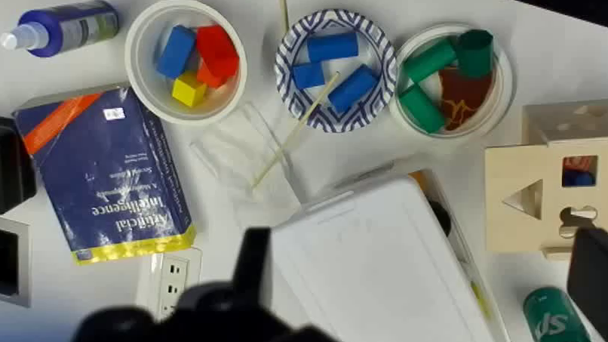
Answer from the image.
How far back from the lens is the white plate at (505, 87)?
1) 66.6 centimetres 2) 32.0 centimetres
1) 66.6 centimetres
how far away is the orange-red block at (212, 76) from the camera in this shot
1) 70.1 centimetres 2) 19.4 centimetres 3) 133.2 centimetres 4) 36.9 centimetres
1) 70.1 centimetres
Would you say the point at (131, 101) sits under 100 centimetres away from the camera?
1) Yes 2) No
1) Yes
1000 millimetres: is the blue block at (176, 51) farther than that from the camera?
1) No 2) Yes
1) No
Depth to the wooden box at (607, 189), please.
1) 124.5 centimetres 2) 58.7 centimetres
2) 58.7 centimetres
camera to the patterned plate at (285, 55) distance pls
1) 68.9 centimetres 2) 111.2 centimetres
1) 68.9 centimetres
